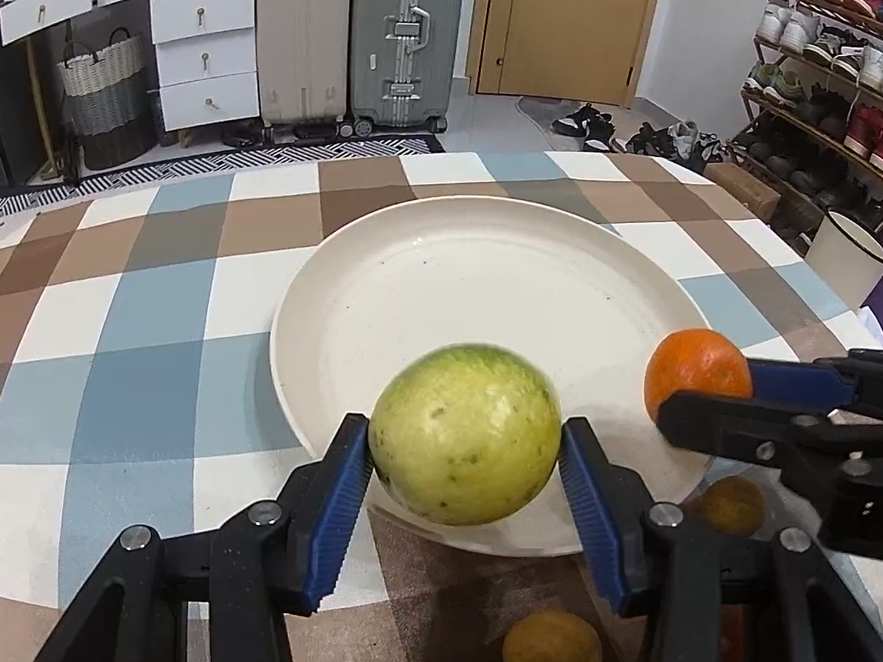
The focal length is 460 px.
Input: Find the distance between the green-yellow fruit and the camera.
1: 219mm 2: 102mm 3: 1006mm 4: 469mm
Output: 2
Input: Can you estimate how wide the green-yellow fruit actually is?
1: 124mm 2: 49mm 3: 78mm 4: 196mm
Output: 2
